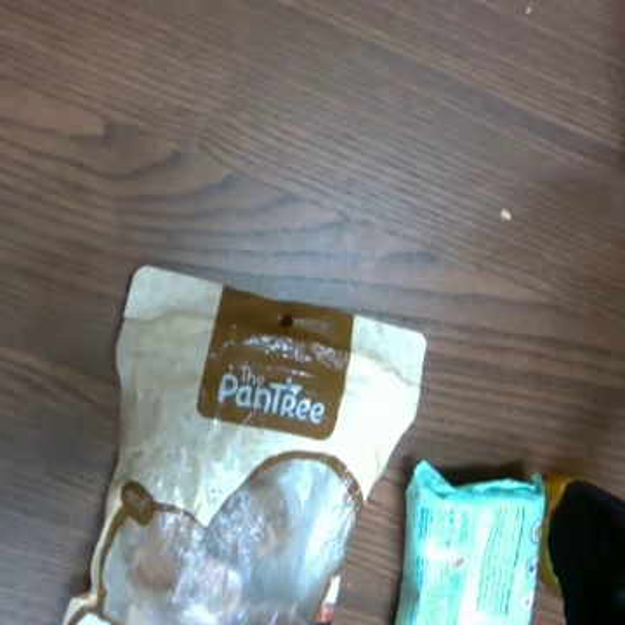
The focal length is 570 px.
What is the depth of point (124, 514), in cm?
27.2
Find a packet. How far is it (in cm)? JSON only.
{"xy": [476, 523], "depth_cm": 28.9}
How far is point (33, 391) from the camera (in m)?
0.285
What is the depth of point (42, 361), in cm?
28.4
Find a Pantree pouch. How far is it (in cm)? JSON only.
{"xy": [271, 384], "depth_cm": 27.0}
